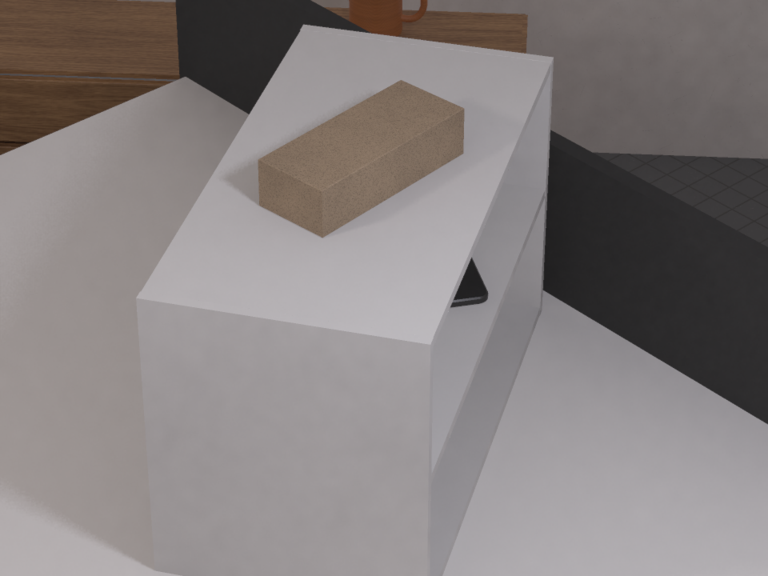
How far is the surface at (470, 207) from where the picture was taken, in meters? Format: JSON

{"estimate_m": 2.16}

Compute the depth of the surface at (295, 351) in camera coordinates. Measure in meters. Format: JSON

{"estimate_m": 2.03}

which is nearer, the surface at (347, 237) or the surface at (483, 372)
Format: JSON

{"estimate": "surface at (347, 237)"}

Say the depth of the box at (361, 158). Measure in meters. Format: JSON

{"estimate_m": 2.13}

